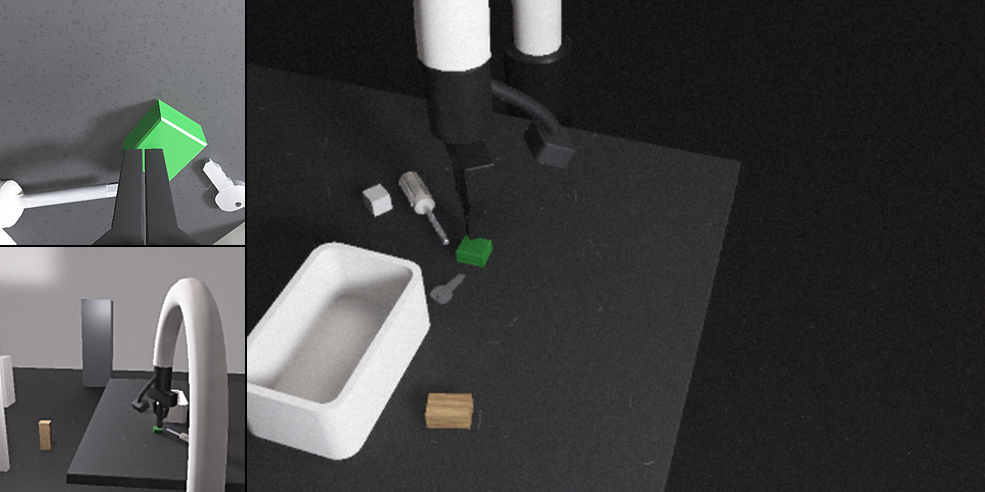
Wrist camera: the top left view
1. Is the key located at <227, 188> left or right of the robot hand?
right
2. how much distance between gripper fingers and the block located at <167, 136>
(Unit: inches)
about 0.5 inches
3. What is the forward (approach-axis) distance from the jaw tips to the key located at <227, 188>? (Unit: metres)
about 0.020 metres
